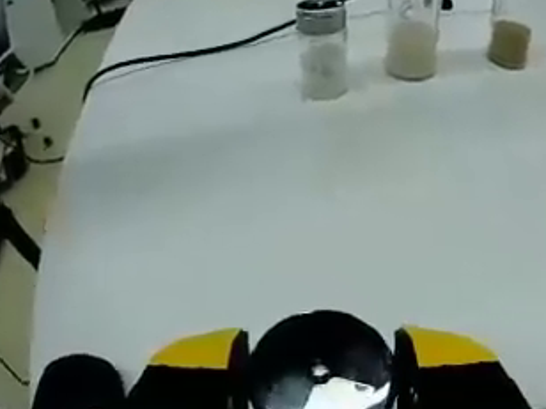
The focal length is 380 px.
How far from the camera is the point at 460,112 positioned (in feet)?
1.001

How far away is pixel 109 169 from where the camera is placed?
0.321 meters

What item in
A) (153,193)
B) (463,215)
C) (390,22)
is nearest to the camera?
(463,215)

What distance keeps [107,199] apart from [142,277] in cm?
9.2

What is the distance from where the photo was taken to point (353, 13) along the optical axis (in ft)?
1.631

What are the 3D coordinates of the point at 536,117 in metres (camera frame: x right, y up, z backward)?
(0.250, 0.079, -0.285)

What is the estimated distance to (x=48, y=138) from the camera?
1.817 m

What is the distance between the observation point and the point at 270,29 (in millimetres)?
449

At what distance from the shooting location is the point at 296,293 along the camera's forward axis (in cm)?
21.5

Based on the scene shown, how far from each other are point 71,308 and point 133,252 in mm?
63

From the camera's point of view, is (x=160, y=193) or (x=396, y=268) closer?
(x=396, y=268)

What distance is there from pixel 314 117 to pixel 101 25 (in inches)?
142.53

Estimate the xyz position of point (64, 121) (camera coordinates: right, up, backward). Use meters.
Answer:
(-1.263, 0.456, -1.946)

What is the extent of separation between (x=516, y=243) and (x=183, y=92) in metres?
0.353

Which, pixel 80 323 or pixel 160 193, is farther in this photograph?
pixel 160 193

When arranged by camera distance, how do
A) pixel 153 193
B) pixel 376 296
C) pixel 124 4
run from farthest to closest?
pixel 124 4 → pixel 153 193 → pixel 376 296

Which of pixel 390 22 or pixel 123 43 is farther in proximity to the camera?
pixel 123 43

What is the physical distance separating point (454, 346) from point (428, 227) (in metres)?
0.155

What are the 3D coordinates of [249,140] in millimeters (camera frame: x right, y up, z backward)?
(-21, 54, -317)

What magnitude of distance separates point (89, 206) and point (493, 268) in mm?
308

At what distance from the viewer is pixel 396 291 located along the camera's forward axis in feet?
0.670

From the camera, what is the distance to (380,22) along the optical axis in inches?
18.40

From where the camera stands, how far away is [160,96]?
39.7 cm
